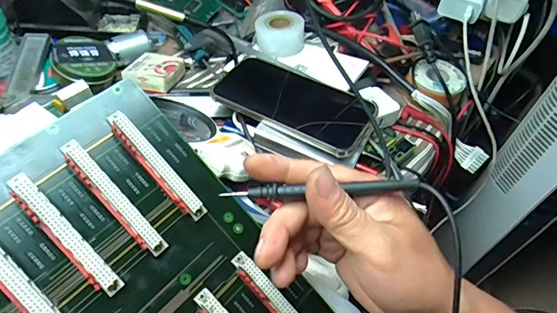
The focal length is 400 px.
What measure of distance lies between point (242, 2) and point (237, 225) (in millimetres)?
371

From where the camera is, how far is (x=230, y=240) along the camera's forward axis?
29.3 centimetres

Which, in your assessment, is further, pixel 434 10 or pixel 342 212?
pixel 434 10

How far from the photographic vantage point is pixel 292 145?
393 mm

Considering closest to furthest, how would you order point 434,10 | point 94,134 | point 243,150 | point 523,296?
point 94,134, point 243,150, point 434,10, point 523,296

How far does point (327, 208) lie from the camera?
0.22 m

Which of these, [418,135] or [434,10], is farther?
[434,10]

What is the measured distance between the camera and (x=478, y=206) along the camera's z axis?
730 millimetres

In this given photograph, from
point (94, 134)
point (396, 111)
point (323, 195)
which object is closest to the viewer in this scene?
point (323, 195)

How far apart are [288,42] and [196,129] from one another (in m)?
0.16

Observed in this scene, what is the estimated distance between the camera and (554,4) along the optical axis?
47.9 centimetres

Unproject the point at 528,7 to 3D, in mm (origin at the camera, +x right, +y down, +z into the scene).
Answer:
(313, -187, 504)

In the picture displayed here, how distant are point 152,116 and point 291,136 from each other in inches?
5.59

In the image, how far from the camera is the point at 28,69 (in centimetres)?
45.5

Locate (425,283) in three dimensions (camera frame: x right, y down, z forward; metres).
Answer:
(0.084, 0.073, 0.230)

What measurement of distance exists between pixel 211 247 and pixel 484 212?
60.4 centimetres

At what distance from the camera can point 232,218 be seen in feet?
0.98

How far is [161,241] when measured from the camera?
10.65 inches

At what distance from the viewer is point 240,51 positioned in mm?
494

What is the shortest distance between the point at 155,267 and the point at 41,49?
1.140 ft

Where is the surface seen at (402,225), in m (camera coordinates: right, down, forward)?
(0.074, 0.041, 0.238)

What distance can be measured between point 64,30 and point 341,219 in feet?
1.50

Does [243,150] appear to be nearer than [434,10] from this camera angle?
Yes
